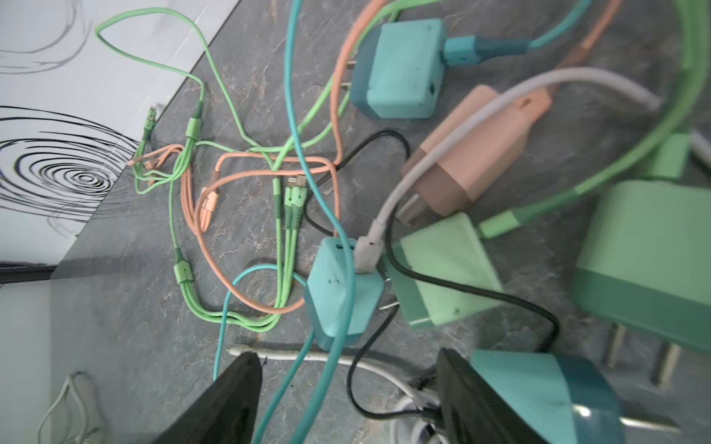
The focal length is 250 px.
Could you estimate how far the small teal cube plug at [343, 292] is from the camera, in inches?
About 4.7 inches.
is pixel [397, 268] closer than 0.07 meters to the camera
No.
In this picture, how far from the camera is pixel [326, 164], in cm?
About 17.5 centimeters.
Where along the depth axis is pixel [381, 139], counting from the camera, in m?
About 0.163 meters.
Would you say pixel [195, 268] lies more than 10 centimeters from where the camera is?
Yes.
